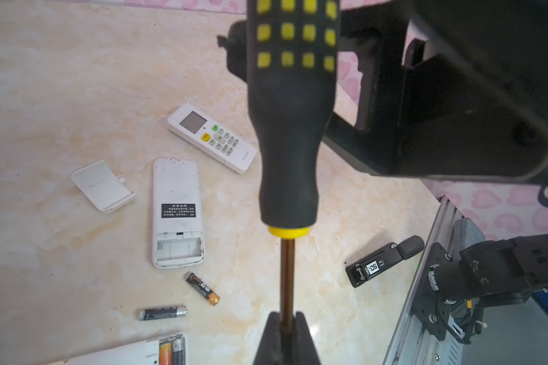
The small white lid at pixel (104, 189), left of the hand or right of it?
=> left
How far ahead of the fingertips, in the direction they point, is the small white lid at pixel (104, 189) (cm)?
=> 17.4
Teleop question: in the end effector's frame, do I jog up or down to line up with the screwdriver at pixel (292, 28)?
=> up
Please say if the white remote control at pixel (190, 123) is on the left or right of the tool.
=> left
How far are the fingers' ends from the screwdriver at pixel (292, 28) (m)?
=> 0.099
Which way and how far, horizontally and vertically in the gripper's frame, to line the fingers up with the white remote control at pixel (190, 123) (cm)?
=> left 13.7, up 3.3
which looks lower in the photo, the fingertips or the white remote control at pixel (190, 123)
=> the fingertips
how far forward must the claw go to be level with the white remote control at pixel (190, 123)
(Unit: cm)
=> 28.6
